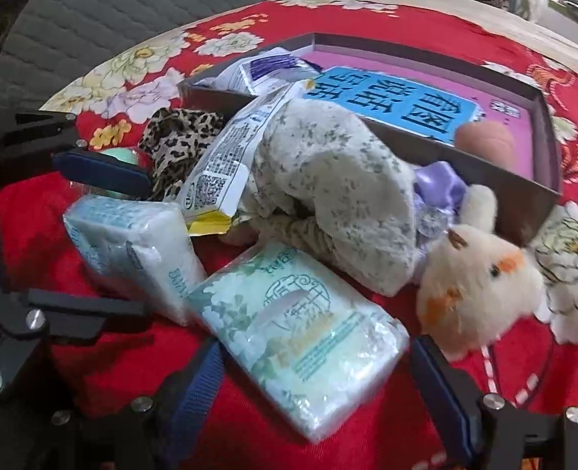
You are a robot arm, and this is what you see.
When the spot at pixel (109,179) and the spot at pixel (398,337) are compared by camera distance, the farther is the spot at pixel (109,179).
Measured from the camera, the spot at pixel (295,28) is 17.2 in away.
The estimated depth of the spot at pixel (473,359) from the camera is 4.3 in.
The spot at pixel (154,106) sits 10.8 in from the camera.
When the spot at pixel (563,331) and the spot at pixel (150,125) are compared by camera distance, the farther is the spot at pixel (150,125).
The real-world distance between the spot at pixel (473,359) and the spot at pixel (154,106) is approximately 13.1 in.
